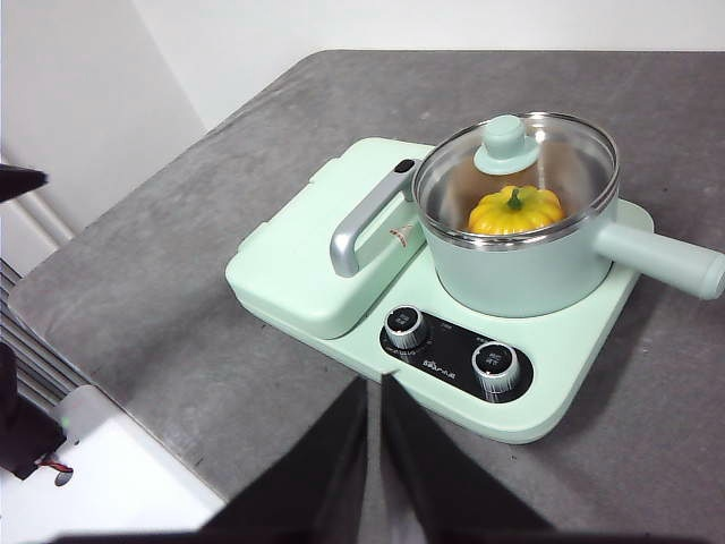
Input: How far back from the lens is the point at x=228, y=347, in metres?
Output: Looks like 0.571 metres.
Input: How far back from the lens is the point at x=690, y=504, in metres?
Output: Looks like 0.340 metres.
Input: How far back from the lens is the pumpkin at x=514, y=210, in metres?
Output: Looks like 0.429 metres.
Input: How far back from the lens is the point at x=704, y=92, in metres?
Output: Looks like 0.624 metres.
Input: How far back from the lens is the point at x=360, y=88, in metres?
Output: Looks like 0.927 metres.
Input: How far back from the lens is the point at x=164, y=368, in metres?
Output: Looks like 0.578 metres.
